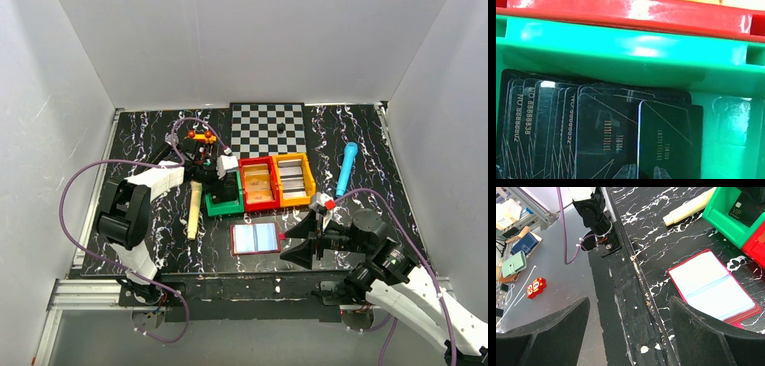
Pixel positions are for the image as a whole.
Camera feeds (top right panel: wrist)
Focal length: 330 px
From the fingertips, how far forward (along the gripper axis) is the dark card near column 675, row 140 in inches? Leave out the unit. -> 0.9
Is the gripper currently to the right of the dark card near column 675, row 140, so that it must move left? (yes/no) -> no
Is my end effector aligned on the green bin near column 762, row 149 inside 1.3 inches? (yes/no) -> no
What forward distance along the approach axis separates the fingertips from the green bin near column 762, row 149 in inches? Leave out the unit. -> 1.1
